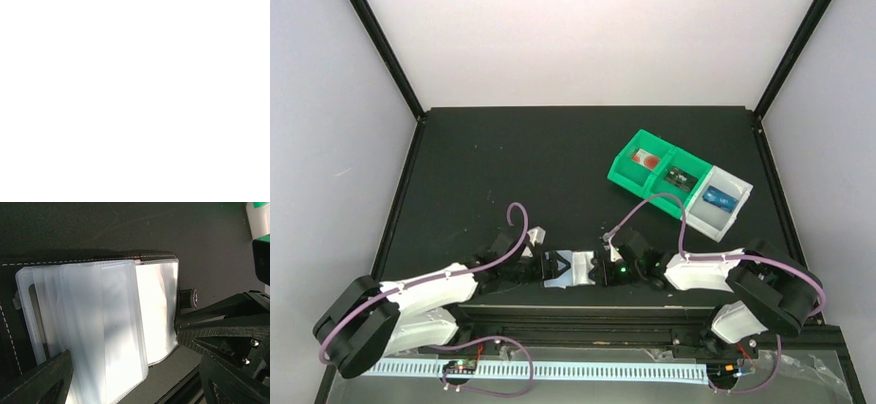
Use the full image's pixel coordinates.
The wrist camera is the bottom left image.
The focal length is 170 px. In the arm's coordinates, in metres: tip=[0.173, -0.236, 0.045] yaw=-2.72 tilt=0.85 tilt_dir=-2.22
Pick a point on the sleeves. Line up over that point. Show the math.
Sleeves: pixel (102, 328)
Where the gripper would land: (115, 352)
Gap right in the picture ~ -0.012 m
Gap up in the picture ~ 0.018 m
Picture right, in the arm's axes = (cos(yaw), sin(yaw)) = (cos(-2.72), sin(-2.72)) = (-0.912, -0.409)
Picture up, in the arm's axes = (-sin(yaw), cos(yaw)) = (0.409, -0.912)
Move = gap right * picture right + gap up * picture up = -0.012 * (-0.912, -0.409) + 0.018 * (0.409, -0.912) = (0.018, -0.012) m
Target = tip + move = (0.173, -0.236) + (0.018, -0.012) = (0.191, -0.248) m
Length of the move = sqrt(0.018**2 + (-0.012)**2) = 0.022 m
Already lined up (within 0.02 m)? 0.022 >= 0.02, so no
